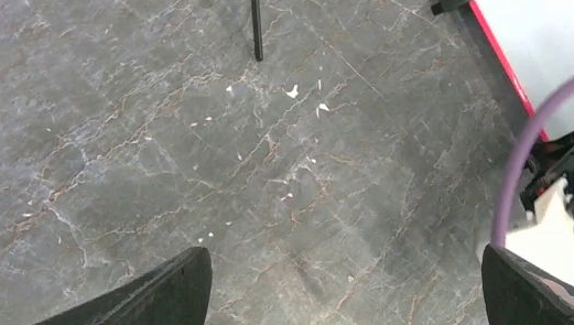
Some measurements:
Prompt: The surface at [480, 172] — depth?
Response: 39.3 cm

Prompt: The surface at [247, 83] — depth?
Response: 34.5 cm

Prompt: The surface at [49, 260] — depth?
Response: 28.6 cm

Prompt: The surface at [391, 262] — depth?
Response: 35.0 cm

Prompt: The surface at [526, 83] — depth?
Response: 43.0 cm

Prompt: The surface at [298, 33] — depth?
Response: 36.5 cm

